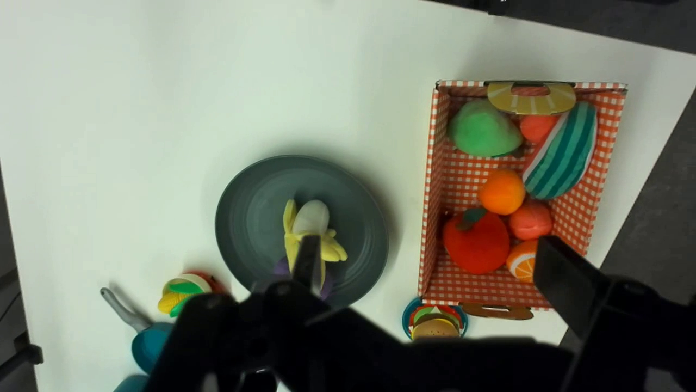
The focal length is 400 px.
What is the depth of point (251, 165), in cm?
54.8
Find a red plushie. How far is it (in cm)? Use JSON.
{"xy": [477, 242], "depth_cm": 48.5}
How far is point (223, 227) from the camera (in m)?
0.599
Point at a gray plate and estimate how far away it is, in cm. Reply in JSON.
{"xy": [250, 202], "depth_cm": 59.2}
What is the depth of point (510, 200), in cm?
48.5
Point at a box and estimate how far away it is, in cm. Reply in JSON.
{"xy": [432, 185], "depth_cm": 45.4}
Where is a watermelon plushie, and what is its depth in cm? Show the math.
Location: (563, 155)
Endpoints: (536, 198), (595, 110)
Size in pixels = sqrt((595 - 536)^2 + (198 - 110)^2) = 106 px
True size: about 11.5 cm
Depth = focal length * true size / size in pixels = 400 * 11.5 / 106 = 43.4 cm
